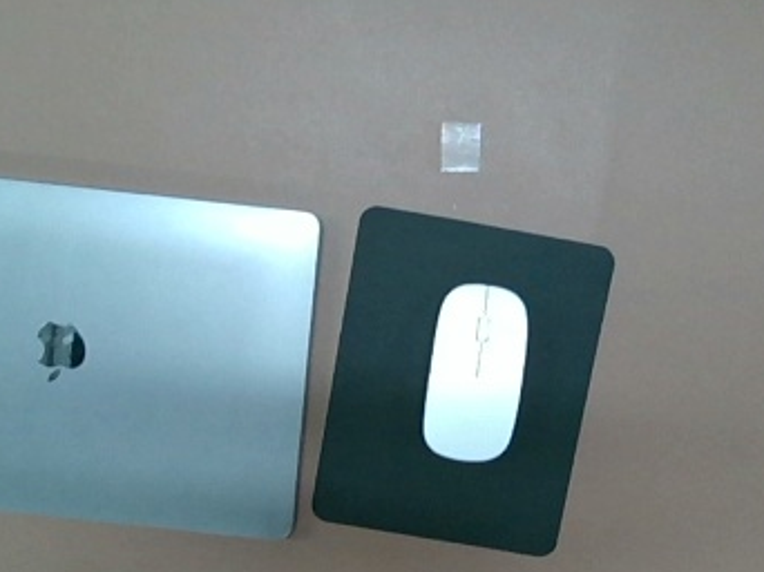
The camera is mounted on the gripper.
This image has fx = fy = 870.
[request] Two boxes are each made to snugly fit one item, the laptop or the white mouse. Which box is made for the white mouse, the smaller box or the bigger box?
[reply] the smaller box
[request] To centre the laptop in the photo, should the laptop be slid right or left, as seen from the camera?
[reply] right
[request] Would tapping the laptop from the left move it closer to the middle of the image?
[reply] yes
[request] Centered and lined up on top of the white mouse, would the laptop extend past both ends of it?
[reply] yes
